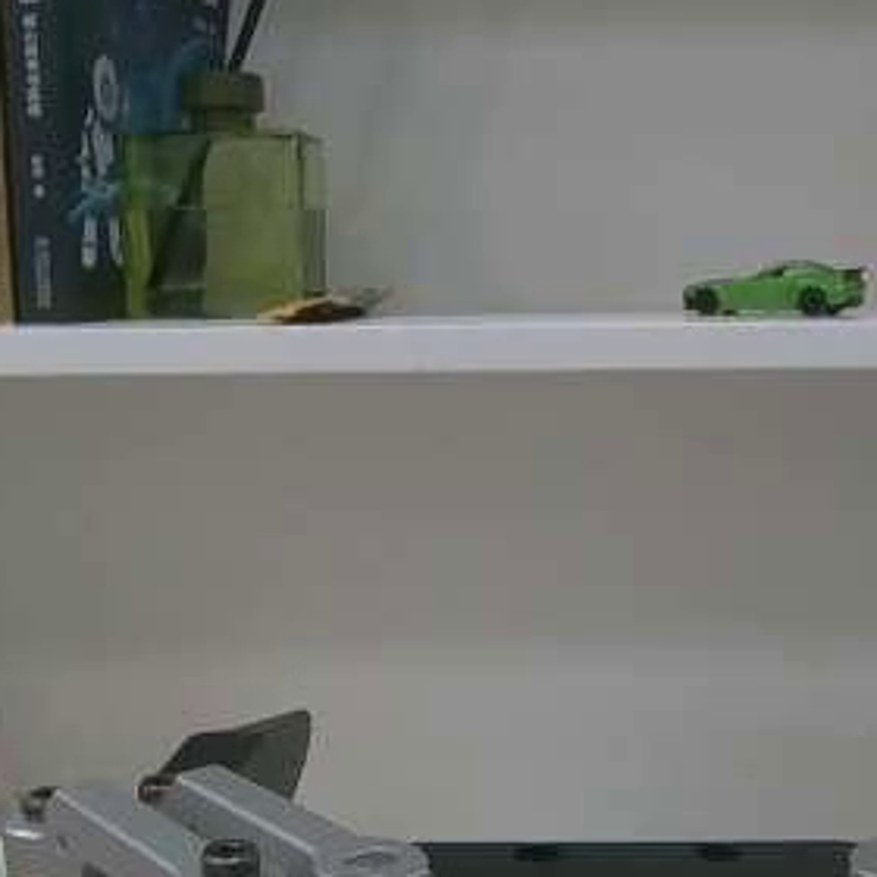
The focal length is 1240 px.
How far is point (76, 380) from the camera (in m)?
0.72
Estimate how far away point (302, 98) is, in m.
0.70
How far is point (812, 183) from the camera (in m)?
0.71
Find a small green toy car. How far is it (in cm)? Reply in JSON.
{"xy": [793, 286], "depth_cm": 54.3}
